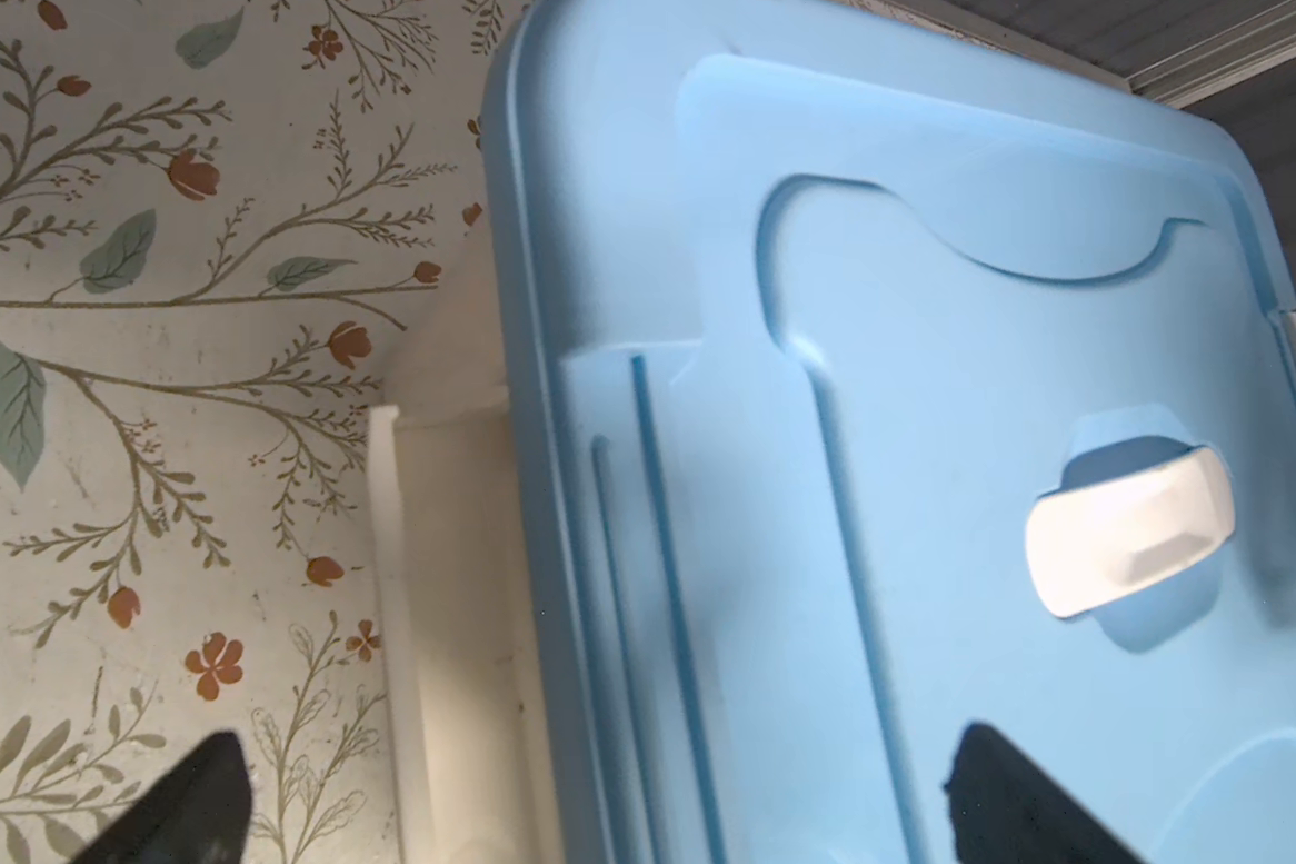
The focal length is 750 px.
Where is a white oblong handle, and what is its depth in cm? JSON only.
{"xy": [1118, 535], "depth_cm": 18.1}
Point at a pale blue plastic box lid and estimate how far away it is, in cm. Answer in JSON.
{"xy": [880, 267], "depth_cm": 15.6}
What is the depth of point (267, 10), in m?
0.28
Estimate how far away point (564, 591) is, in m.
0.10
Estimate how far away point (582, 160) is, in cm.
11.9
